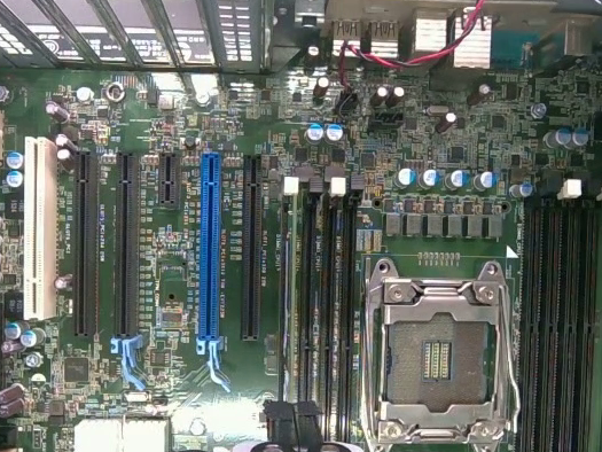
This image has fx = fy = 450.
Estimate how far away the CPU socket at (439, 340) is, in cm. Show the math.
Physical size ≈ 8.3 cm
Opposite edges: (439, 279), (439, 443)
Apparent size = 443 − 279 = 164 px
Depth = focal length × physical size ÷ apparent size = 450 × 8.3 ÷ 164 = 22.8 cm
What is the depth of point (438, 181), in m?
0.229
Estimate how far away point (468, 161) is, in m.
0.230
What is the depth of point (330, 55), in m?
0.217
